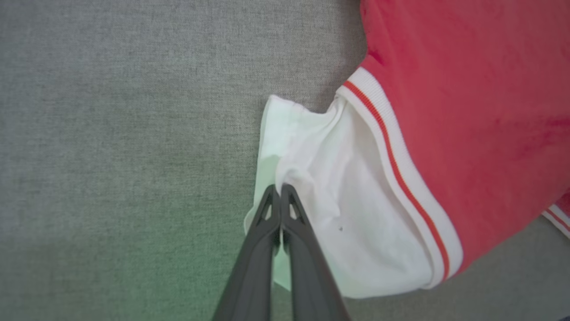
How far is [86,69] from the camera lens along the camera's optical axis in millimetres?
110

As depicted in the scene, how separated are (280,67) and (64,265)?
14.7 cm

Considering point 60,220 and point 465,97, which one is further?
point 465,97

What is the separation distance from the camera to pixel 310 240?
2.66 inches

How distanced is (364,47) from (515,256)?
0.170 meters

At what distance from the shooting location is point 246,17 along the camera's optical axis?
0.128 m

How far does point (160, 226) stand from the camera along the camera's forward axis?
0.345 feet

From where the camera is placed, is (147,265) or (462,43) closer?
(147,265)

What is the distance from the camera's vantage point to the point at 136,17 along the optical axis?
11.9 centimetres

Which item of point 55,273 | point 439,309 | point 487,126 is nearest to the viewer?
point 55,273

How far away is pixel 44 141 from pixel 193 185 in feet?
0.249

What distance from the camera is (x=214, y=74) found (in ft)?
0.391

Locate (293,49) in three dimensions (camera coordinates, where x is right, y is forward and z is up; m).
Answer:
(0.006, 0.129, 0.062)

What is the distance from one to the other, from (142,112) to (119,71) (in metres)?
0.026

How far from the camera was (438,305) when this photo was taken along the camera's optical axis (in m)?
0.123

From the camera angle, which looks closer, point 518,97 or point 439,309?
point 439,309

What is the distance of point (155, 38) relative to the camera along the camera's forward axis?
11.8 centimetres

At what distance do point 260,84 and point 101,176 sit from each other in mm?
92

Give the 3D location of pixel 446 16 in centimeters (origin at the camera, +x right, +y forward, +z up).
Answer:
(12.0, 15.3, 10.1)

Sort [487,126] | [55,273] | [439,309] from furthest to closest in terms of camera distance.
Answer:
[487,126] > [439,309] > [55,273]

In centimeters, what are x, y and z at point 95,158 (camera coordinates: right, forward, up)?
(-9.2, 10.4, -0.2)

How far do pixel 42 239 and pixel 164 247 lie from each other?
57 millimetres

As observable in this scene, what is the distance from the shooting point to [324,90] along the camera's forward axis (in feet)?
0.416
